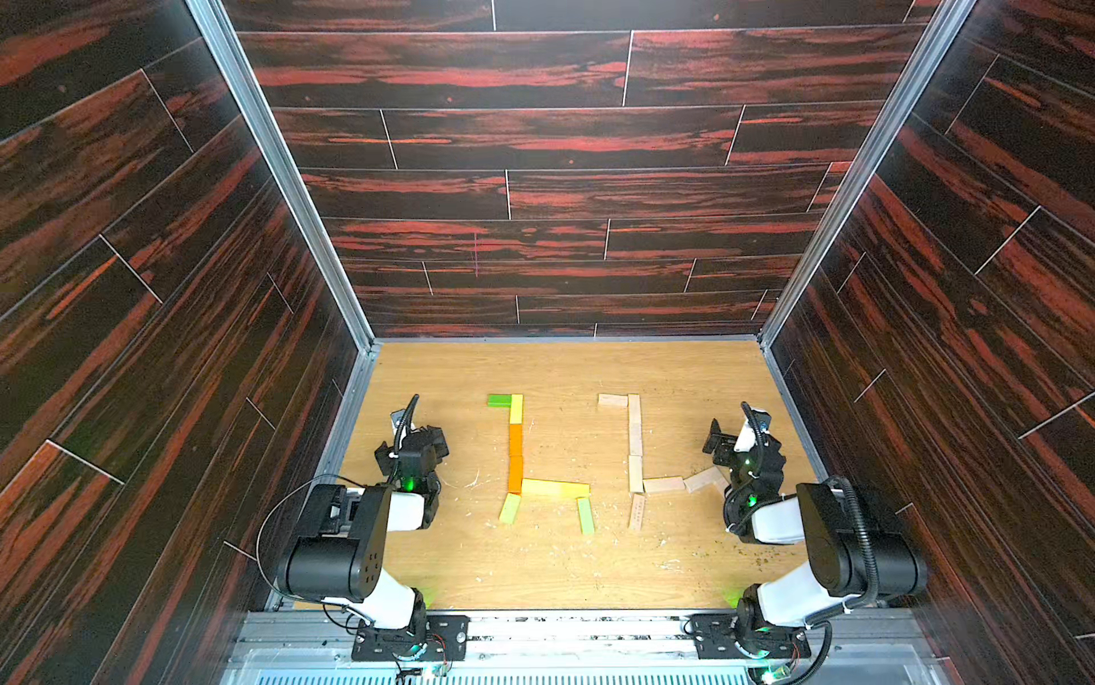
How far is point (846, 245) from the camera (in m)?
0.931
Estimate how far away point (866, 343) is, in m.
0.860
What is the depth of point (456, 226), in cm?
96.1
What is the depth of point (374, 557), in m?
0.486
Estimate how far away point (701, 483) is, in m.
0.932
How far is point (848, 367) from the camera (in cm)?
90.6
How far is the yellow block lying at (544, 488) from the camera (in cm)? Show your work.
Actual size ≈ 9.9 cm
Edges: (522, 487), (566, 489)
Size in pixels = √((566 − 522)² + (489 − 487)²) = 44 px
Focal length ≈ 420 px
Depth = focal length × actual size / size in pixels = 420 × 9.9 / 44 = 94.5 cm
